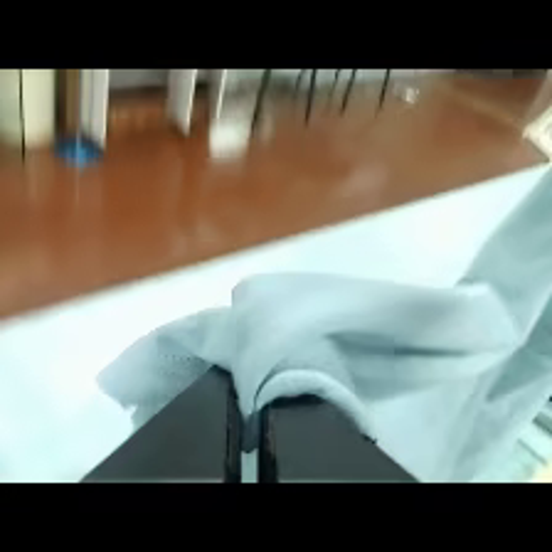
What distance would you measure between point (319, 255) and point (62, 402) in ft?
2.068

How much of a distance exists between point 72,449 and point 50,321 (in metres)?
0.248

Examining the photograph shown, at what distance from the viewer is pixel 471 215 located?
1539 mm

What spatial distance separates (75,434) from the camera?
79.7cm

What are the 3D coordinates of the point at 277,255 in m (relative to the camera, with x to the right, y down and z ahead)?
(0.042, -0.063, 1.230)

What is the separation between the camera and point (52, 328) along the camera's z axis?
0.937 m

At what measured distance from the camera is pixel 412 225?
1.434 metres

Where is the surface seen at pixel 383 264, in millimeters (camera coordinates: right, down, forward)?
(270, -44, 1271)

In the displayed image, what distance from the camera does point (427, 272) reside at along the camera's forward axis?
1.284 metres

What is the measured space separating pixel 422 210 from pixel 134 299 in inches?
32.24

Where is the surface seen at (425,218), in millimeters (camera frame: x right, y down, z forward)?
(419, -169, 1477)

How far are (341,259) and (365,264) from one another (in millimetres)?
54

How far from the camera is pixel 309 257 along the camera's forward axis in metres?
1.243

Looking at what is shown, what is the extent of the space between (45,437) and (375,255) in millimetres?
793

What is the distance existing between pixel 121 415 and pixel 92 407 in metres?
0.043

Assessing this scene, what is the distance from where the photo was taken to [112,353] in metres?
0.926

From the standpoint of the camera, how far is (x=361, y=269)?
124.2 cm

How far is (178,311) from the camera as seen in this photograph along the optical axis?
3.404 feet
